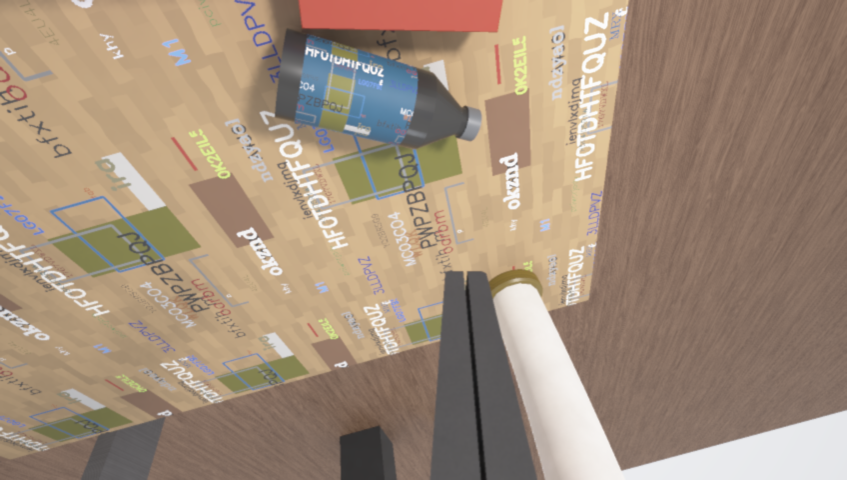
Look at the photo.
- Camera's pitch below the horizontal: 46°
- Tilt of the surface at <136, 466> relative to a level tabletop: 90°
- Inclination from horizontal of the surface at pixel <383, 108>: 12°
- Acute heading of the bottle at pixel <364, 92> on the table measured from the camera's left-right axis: 20°
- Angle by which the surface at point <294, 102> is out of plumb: 80°
